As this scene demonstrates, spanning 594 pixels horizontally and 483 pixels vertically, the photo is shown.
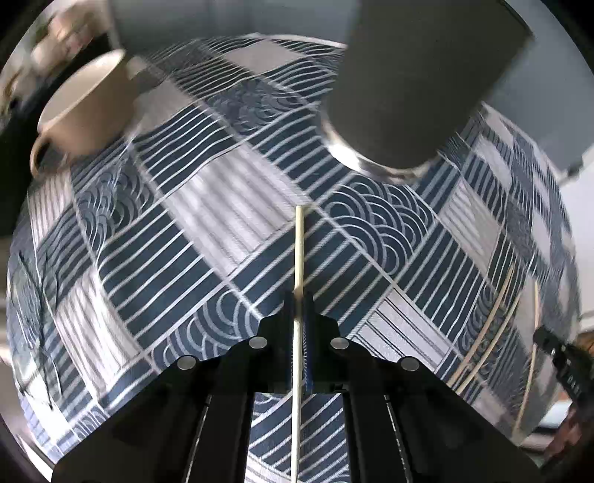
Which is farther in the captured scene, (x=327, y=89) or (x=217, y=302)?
(x=327, y=89)

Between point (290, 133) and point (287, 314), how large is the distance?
0.449 ft

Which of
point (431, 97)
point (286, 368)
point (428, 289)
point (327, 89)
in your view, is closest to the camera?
point (286, 368)

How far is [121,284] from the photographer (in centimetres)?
11.6

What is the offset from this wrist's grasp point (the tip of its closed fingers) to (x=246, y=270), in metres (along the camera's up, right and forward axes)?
(0.018, -0.029, 0.001)

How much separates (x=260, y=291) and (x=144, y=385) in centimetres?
10.2

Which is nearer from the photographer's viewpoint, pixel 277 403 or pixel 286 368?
pixel 286 368

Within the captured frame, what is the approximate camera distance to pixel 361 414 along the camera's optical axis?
0.149 ft

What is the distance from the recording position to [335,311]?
0.131 m

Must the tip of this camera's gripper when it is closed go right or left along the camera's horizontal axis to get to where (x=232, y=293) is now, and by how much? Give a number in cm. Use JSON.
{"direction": "left", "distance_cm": 3.7}

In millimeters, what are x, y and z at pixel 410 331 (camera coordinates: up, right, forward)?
(-60, 77, 132)

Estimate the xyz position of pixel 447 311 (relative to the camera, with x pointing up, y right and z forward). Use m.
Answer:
(-0.052, 0.114, 0.140)

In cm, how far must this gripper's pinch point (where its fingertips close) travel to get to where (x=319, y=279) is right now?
2.0

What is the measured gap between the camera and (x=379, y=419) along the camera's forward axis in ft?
0.141

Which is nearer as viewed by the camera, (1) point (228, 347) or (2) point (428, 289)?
(1) point (228, 347)

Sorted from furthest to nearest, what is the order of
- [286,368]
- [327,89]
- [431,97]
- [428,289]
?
[327,89] > [428,289] > [431,97] > [286,368]

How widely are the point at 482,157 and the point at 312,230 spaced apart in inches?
10.02

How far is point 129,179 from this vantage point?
13.9cm

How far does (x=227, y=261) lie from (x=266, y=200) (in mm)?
47

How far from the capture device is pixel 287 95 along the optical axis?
183 mm

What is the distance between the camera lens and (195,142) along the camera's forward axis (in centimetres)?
15.5

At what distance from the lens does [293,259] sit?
0.138 m

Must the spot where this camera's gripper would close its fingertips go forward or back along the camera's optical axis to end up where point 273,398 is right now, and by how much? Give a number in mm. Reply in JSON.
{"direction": "back", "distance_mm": 20}

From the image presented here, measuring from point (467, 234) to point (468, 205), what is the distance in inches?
1.29

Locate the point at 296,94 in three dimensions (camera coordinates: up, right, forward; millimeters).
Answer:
(140, -1, 185)

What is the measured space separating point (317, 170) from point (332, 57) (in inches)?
7.79

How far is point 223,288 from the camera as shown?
0.416 ft
